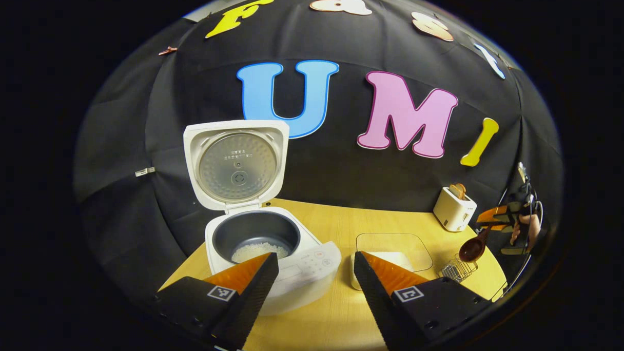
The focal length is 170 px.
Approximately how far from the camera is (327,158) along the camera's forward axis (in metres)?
0.57

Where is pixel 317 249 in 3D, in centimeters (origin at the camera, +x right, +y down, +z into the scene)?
(0.9, 14.2, 25.4)

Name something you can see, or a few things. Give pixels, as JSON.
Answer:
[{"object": "chopstick holder", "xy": [457, 269]}, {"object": "open rice cooker", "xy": [266, 250]}]

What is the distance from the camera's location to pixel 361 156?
1.787 ft

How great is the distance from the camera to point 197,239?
659 millimetres

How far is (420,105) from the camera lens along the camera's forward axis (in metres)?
0.40

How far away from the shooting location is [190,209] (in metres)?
0.64

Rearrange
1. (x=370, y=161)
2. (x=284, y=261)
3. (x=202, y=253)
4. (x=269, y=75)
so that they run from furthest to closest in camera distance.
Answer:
(x=370, y=161), (x=269, y=75), (x=202, y=253), (x=284, y=261)

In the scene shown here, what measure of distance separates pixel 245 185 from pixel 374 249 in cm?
41.3

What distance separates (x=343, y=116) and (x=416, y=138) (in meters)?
0.26

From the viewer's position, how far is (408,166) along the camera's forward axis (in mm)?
533

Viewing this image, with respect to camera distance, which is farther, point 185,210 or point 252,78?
point 185,210

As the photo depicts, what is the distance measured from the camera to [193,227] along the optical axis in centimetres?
64.4

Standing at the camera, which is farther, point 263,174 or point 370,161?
point 370,161

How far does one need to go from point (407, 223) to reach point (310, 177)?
467mm

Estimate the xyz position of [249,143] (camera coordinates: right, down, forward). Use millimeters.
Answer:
(-141, -83, 344)

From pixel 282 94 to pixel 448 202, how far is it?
80.2 centimetres

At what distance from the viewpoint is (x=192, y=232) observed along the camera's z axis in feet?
2.09
